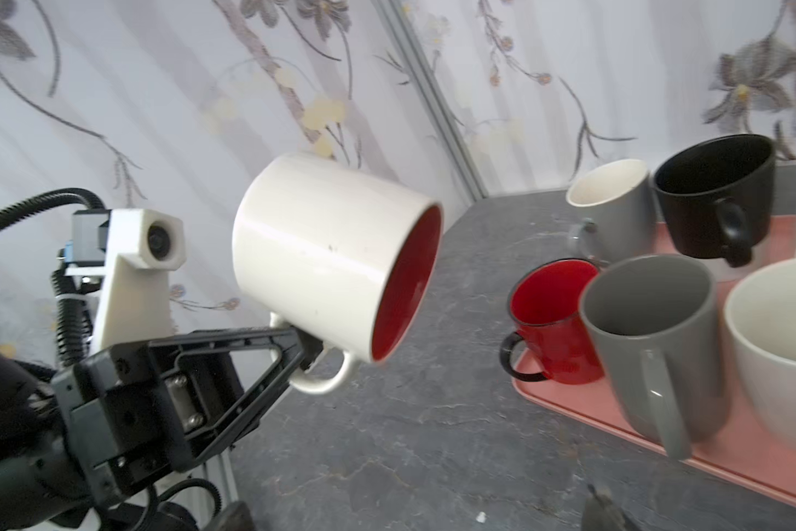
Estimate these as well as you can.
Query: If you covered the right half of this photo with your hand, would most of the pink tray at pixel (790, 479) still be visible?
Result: no
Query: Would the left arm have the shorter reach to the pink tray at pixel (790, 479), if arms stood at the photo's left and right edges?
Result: no
